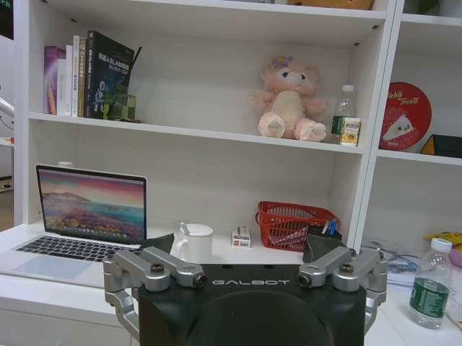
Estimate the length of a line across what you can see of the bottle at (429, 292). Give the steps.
Real span ≈ 18.1 cm
Endpoints: (422, 326), (442, 239)
Span in pixels = √((442 - 422)² + (326 - 239)²) = 89 px
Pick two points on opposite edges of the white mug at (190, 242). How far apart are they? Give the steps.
Real span ≈ 8.3 cm
Endpoints: (178, 241), (211, 245)
Span in pixels = √((211 - 178)² + (245 - 241)²) = 33 px
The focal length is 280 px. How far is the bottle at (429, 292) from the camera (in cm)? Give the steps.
Distance from the camera = focal length · real span / span in pixels = 280 · 18.1 / 89 = 56.9 cm
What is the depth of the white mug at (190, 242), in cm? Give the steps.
Distance from the camera = focal length · real span / span in pixels = 280 · 8.3 / 33 = 70.4 cm
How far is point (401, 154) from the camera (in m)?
0.751
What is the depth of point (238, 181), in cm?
104.1
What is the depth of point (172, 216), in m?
1.082
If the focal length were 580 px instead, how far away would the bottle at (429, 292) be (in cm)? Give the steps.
Distance from the camera = focal length · real span / span in pixels = 580 · 18.1 / 89 = 118.0 cm
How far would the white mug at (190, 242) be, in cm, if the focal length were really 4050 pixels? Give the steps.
Distance from the camera = focal length · real span / span in pixels = 4050 · 8.3 / 33 = 1018.6 cm
